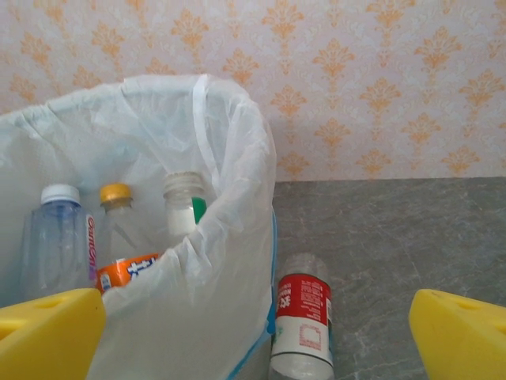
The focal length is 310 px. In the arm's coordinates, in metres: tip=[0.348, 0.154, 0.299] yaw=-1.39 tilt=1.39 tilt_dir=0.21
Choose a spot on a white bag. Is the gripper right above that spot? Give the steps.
White bag: pixel (197, 261)
Where the gripper would land: below the picture
Offset right in the picture ≈ -0.024 m
Offset up in the picture ≈ 0.025 m
Picture right, in the arm's axes = (cos(yaw), sin(yaw)) = (cos(-1.39), sin(-1.39)) = (0.180, -0.984)
Picture up, in the arm's axes = (-sin(yaw), cos(yaw)) = (0.984, 0.180)
Move = offset right × picture right + offset up × picture up = -0.024 × (0.180, -0.984) + 0.025 × (0.984, 0.180) = (0.020, 0.028) m
Goal = tip + move = (0.348, 0.154) + (0.020, 0.028) = (0.368, 0.182) m
Length of the move = √(0.020² + 0.028²) = 0.034 m
Lined up (within 0.02 m)? 0.034 ≥ 0.02, so no
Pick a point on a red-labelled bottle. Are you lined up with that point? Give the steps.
Red-labelled bottle: pixel (300, 321)
Where the gripper would land: below the picture
Offset right in the picture ≈ 0.011 m
Offset up in the picture ≈ 0.116 m
Picture right, in the arm's axes = (cos(yaw), sin(yaw)) = (cos(-1.39), sin(-1.39)) = (0.180, -0.984)
Picture up, in the arm's axes = (-sin(yaw), cos(yaw)) = (0.984, 0.180)
Move = offset right × picture right + offset up × picture up = 0.011 × (0.180, -0.984) + 0.116 × (0.984, 0.180) = (0.116, 0.010) m
Goal = tip + move = (0.348, 0.154) + (0.116, 0.010) = (0.464, 0.164) m
Length of the move = √(0.116² + 0.010²) = 0.116 m
Lined up (within 0.02 m)? 0.116 ≥ 0.02, so no
